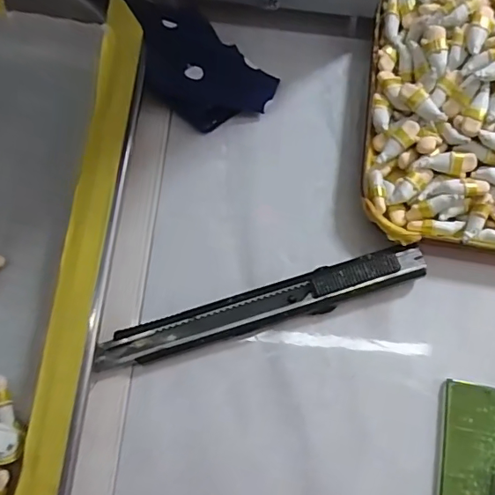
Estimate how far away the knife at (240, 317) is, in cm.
19.1
